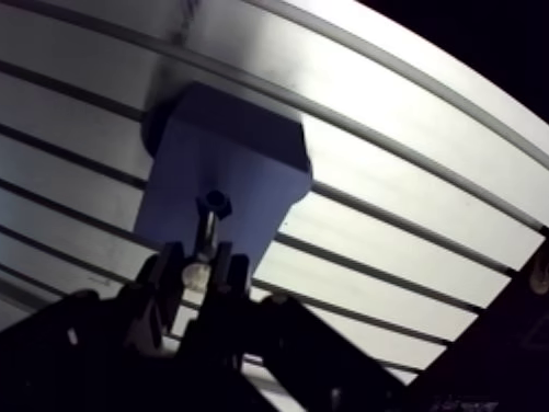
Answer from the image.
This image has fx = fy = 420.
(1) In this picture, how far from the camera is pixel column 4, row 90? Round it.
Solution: Roughly 10 in from the viewpoint.
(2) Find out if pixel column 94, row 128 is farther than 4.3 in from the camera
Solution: yes
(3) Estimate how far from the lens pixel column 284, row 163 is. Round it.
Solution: Roughly 8 in from the viewpoint.
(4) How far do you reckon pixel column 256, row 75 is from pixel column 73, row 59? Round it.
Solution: That's roughly 5 in.
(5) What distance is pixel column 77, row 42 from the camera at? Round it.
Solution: It's about 9 in away.
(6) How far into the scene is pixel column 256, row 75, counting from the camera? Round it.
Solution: I'd estimate 10 in.
